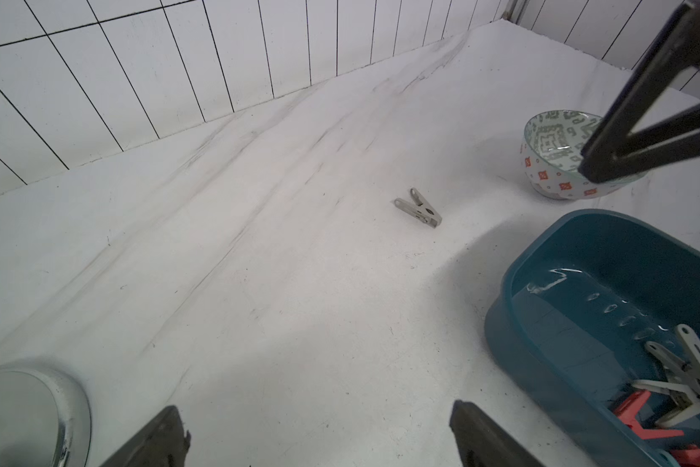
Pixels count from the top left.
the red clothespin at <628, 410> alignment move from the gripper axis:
right 24cm, down 11cm
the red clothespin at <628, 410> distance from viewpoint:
21cm
